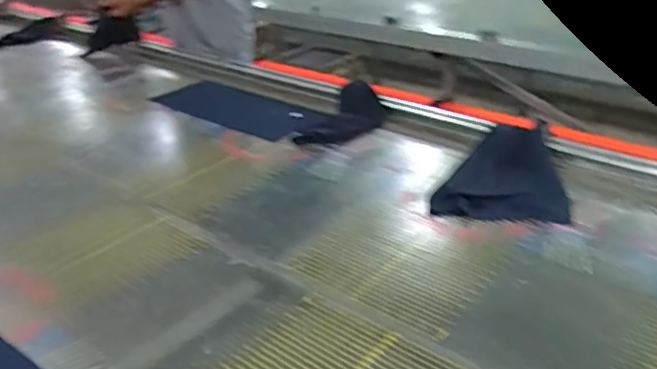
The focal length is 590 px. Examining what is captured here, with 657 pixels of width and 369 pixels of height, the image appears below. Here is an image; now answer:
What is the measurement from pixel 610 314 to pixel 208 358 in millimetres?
540

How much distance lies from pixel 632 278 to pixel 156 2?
2.148 metres

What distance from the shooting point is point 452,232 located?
1000mm

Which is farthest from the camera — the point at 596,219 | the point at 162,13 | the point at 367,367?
the point at 162,13

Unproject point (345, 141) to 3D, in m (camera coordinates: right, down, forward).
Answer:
(0.039, -0.100, 1.390)

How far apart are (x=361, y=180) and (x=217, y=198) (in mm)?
315

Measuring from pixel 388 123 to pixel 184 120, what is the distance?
1.746ft

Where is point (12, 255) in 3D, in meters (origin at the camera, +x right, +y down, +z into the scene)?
(-0.538, 0.120, 1.011)

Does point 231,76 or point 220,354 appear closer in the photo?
point 220,354

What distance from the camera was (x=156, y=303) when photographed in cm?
86.6

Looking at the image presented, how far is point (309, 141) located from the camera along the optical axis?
134.3 cm

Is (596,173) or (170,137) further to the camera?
(170,137)

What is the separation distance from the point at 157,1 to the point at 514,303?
6.864 feet

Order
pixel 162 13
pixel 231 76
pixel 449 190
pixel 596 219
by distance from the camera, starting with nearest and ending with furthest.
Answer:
1. pixel 596 219
2. pixel 449 190
3. pixel 231 76
4. pixel 162 13

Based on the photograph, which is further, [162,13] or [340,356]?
[162,13]

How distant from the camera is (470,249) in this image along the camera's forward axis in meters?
0.943

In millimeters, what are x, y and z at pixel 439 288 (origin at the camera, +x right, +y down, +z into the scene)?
(161, 151, 864)

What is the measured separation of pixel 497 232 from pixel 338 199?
30.0 cm

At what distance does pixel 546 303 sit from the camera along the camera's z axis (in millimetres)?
823

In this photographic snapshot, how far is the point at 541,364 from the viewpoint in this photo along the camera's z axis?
2.390 feet

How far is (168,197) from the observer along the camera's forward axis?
4.001ft

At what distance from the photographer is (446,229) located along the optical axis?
1011 millimetres

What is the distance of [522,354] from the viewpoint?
0.743 meters
